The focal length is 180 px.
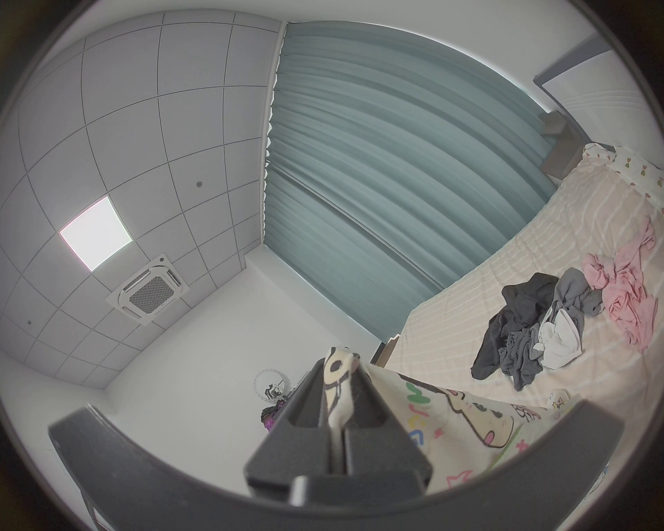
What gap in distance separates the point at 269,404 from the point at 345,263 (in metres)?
2.393

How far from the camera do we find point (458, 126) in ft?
2.793

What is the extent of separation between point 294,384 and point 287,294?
1472 millimetres

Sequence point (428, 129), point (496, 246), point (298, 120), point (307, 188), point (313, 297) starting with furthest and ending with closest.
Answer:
point (313, 297) > point (307, 188) > point (298, 120) > point (496, 246) > point (428, 129)

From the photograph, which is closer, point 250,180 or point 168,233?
point 168,233

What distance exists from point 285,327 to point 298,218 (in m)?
1.802

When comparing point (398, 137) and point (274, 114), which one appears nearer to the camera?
point (398, 137)

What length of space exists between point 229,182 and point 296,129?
1.030 metres

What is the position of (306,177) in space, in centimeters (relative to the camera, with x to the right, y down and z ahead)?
(-27.8, -98.6, 187.6)

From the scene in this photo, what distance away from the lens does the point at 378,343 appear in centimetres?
285.1

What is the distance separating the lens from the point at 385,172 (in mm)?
1368

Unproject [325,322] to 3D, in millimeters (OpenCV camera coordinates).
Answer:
(-94, 935, 2865)

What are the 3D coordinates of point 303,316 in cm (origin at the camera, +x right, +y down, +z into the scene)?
(-47.9, 86.5, 295.5)

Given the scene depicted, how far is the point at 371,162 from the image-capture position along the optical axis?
1386 mm

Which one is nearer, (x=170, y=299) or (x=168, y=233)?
(x=168, y=233)

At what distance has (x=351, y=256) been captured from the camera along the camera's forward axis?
7.118 feet

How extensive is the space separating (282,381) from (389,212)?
2.761 m

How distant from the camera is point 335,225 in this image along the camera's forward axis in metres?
2.039

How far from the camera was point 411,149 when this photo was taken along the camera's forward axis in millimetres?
1141

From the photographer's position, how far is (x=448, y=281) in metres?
1.565

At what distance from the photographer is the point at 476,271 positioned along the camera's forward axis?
3.415 feet

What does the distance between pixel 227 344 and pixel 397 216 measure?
3.023 meters

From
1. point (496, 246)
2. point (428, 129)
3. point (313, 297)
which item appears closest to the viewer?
point (428, 129)
